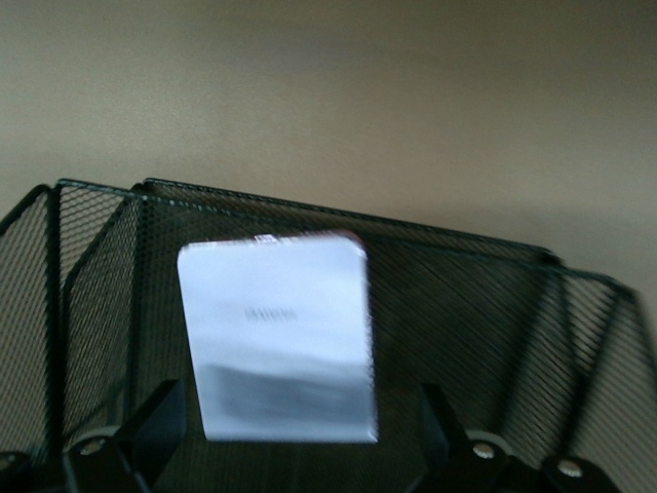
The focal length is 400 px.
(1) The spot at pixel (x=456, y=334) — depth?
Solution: Roughly 23.6 centimeters.
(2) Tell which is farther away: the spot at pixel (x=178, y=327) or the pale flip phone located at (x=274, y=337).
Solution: The spot at pixel (x=178, y=327) is further away.
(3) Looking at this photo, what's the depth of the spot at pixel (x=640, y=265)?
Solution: 22.4 centimeters or so.
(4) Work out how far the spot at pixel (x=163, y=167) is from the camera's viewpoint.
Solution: About 23.6 centimeters from the camera.
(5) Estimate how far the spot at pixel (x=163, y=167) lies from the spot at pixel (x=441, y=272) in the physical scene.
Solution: Around 17.5 centimeters.
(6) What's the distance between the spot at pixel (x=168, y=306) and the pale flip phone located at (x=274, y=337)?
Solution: Best guess: 12.3 centimeters.
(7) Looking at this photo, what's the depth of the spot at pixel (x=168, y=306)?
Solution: Roughly 24.9 centimeters from the viewpoint.
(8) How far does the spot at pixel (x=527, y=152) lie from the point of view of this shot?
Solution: Estimated at 21.8 centimeters.
